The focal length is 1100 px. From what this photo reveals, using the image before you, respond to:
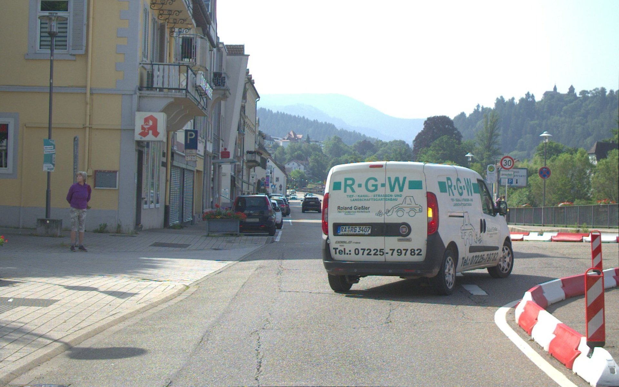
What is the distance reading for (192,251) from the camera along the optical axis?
25.1m

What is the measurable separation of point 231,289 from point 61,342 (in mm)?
5763

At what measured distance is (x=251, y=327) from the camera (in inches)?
467

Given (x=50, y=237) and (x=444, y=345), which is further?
(x=50, y=237)

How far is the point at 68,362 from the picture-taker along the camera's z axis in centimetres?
974

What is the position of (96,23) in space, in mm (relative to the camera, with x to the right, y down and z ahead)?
(-6002, -4716, 31500)

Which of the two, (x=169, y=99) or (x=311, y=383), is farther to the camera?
(x=169, y=99)

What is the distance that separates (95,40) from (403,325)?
70.3 feet

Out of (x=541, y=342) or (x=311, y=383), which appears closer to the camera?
(x=311, y=383)

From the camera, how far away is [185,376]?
29.1ft

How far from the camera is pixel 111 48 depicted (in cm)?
3157

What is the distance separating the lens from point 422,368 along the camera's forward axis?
9.27 metres

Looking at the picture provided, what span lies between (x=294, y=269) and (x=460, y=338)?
9010mm

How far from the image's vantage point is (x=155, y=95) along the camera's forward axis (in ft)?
105

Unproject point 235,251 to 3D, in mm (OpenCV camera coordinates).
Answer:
(-1661, 1415, 25605)

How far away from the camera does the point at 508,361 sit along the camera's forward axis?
9642 millimetres

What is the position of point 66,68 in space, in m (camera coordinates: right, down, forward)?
(-6.89, -3.43, 31.67)

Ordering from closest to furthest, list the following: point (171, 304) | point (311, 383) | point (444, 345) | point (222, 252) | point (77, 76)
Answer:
point (311, 383)
point (444, 345)
point (171, 304)
point (222, 252)
point (77, 76)

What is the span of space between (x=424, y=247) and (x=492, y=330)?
3045 millimetres

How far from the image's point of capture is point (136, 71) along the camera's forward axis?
31456 mm

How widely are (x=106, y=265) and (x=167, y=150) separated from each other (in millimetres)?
16877

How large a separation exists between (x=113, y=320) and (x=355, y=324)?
269 centimetres

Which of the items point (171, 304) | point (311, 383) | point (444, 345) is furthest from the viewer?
point (171, 304)
